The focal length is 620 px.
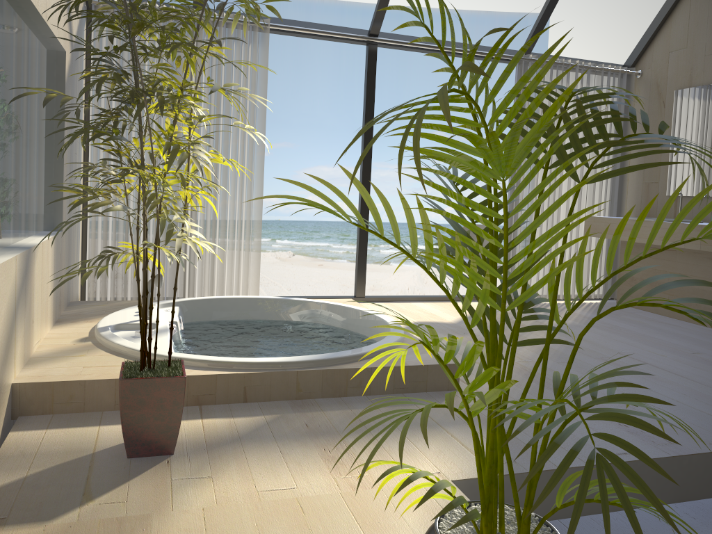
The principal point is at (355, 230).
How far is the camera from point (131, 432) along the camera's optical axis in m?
1.94

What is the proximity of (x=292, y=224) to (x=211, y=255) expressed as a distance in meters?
10.7

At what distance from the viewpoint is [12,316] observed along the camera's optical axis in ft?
7.30

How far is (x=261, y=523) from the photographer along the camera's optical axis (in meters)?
1.62

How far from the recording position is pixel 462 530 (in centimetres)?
120

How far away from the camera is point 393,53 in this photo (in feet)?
50.1

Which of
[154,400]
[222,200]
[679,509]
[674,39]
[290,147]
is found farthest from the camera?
[290,147]

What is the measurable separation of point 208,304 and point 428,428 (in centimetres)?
203

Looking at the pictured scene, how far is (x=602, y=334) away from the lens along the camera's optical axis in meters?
4.18

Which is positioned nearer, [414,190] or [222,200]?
[222,200]

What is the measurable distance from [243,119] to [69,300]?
67.0 inches

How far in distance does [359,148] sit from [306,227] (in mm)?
2356

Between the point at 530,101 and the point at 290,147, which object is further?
the point at 290,147

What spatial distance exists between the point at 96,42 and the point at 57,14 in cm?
120

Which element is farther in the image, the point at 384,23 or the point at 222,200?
the point at 384,23

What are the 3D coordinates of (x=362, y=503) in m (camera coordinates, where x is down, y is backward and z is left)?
(0.77, -1.75, -0.02)

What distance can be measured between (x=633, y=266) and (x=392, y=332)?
182 inches

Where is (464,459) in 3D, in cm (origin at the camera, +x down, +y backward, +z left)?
(77, -207, -36)

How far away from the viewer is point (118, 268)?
168 inches

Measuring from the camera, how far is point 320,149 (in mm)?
15172

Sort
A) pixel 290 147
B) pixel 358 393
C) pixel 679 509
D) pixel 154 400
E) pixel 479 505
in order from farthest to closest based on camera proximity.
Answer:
1. pixel 290 147
2. pixel 358 393
3. pixel 679 509
4. pixel 154 400
5. pixel 479 505

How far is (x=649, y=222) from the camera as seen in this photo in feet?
15.3

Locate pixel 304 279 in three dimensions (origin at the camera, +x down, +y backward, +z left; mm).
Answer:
(1223, -15327, 1290)
